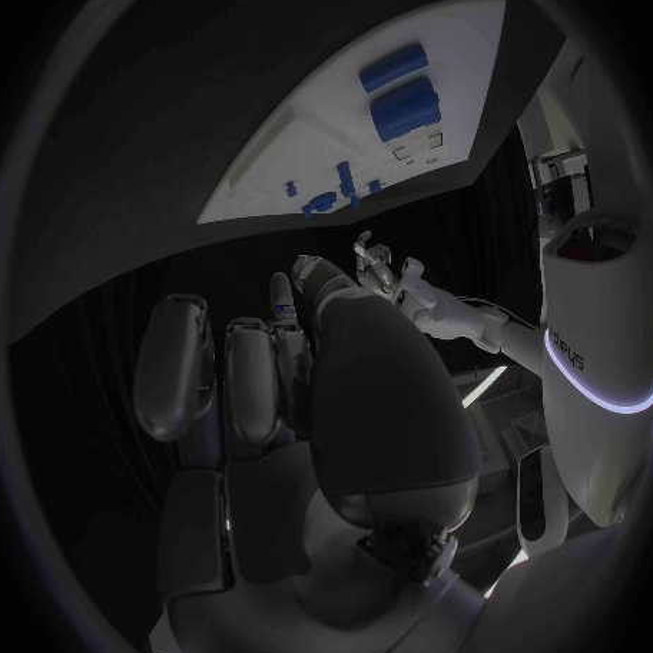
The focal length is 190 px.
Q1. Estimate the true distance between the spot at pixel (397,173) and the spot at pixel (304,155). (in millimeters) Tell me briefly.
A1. Going straight from the spot at pixel (397,173) to the spot at pixel (304,155) covers 243 millimeters.

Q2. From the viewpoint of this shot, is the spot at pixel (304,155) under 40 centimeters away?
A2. yes

